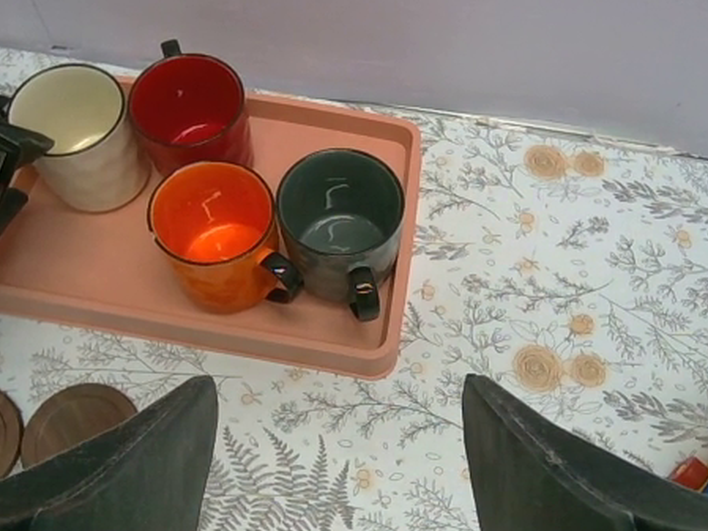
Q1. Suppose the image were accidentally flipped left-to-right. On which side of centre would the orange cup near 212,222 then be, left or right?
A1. Right.

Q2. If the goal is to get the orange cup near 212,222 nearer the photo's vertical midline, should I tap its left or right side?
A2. Left.

